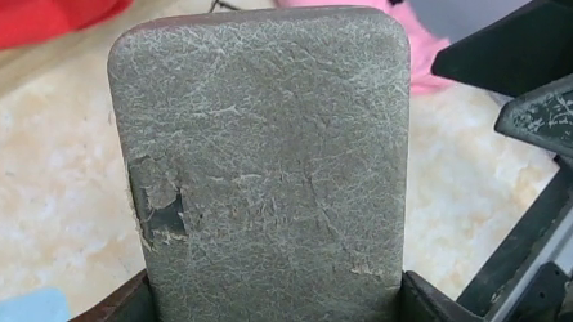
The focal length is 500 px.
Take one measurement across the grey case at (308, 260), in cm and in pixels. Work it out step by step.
Real size ≈ 6.3 cm
Edges: (147, 268), (400, 256)
Apparent size = √((400 - 147)² + (268 - 256)²) = 253 px
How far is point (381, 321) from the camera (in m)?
0.133
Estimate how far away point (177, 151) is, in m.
0.112
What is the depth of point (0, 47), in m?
0.407
